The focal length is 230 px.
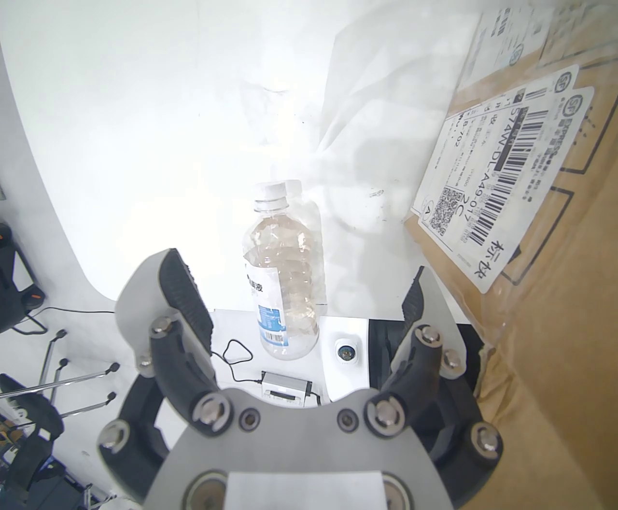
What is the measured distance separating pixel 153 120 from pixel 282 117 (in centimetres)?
13.8

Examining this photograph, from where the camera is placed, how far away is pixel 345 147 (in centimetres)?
20.7

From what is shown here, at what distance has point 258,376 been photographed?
4.152 ft

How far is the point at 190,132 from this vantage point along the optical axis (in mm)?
228

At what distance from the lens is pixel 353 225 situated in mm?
235

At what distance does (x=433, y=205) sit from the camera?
0.16 m

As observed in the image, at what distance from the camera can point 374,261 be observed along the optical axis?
0.809 ft

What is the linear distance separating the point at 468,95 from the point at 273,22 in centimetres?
16.3

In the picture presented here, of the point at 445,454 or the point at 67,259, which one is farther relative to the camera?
the point at 67,259

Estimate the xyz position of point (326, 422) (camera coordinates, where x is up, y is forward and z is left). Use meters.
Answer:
(-0.043, 0.059, -0.007)

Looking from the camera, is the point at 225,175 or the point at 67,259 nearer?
the point at 225,175

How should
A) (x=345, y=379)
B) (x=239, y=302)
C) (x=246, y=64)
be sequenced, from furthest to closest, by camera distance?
(x=345, y=379)
(x=239, y=302)
(x=246, y=64)

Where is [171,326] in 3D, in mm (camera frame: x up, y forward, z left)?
(-23, 76, 44)

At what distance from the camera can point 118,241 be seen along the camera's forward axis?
306 millimetres

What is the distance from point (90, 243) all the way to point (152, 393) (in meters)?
0.36

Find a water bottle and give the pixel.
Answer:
(283, 270)

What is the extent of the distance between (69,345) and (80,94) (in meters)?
2.05

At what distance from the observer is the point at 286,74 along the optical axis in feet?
0.63
